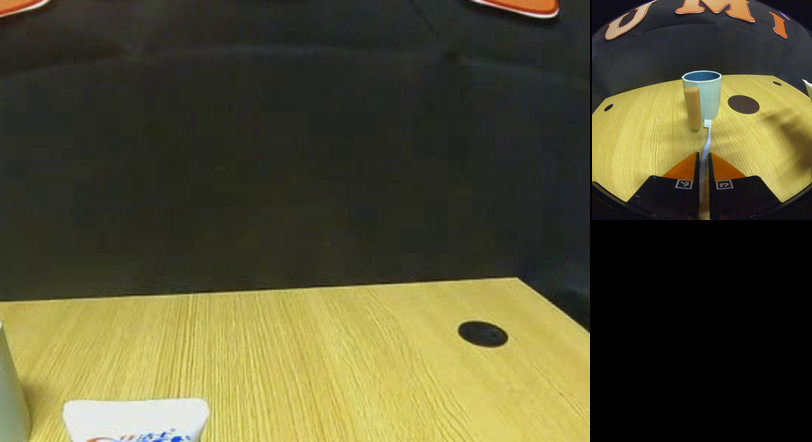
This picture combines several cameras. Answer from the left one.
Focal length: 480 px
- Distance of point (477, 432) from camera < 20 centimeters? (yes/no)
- no
